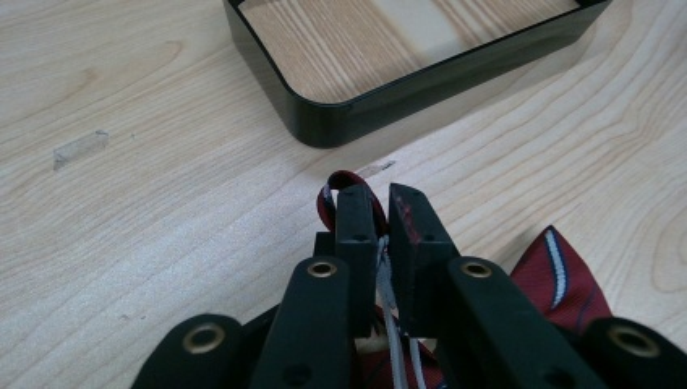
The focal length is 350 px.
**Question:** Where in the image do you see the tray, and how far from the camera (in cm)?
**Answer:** (341, 122), 14.3 cm

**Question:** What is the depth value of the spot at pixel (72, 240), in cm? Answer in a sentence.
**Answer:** It's 13.0 cm away.

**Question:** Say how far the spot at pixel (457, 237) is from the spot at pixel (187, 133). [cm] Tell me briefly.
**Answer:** ~12.6 cm

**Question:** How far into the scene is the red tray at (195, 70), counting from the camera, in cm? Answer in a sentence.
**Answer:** I can't answer that: there isn't a red tray in the photo.

